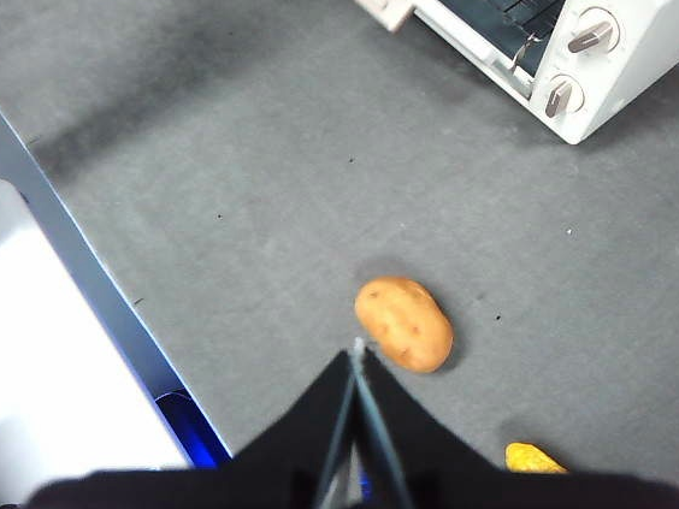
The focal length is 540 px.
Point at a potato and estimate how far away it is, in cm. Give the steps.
Location: (397, 311)
Edges: (373, 279), (439, 365)
Size in the image = sqrt((439 - 373)^2 + (365 - 279)^2) = 108 px
Physical size ≈ 8.9 cm
Depth = focal length * physical size / size in the image = 540 * 8.9 / 108 = 44.5 cm
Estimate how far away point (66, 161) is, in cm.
55.3
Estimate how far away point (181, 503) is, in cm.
5.3
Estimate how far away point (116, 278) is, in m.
0.504
